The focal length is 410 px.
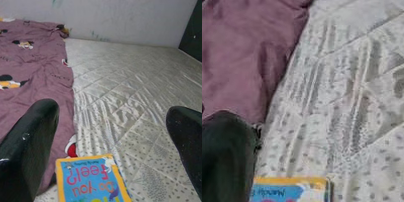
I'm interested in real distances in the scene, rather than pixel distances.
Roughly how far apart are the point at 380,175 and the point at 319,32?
30.9 centimetres

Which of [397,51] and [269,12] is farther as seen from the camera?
[269,12]

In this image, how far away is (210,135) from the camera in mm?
84

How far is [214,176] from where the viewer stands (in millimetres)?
75

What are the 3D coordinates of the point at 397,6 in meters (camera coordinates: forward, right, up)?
(0.720, 0.165, 0.165)

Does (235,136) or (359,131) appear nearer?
(235,136)

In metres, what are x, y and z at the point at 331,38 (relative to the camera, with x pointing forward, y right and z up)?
(0.685, 0.048, 0.101)

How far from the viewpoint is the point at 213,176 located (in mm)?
75

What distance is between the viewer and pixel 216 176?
0.08m

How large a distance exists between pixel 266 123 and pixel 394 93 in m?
0.18

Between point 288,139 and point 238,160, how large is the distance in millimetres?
458

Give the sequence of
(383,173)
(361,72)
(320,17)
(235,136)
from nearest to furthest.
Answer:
(235,136)
(383,173)
(361,72)
(320,17)

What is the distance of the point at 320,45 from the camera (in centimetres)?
67.7

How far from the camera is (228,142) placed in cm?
8.4

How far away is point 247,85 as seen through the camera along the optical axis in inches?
23.03

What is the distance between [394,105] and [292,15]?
27.3 centimetres

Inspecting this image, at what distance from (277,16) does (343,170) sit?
0.34 meters

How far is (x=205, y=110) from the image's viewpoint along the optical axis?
1.872ft

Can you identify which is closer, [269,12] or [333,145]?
[333,145]

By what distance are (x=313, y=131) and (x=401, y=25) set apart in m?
0.26

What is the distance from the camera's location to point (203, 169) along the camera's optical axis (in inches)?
2.90

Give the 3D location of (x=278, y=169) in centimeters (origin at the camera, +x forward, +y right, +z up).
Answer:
(51.2, -2.9, -8.4)

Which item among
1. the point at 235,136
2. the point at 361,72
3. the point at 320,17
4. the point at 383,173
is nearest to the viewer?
the point at 235,136
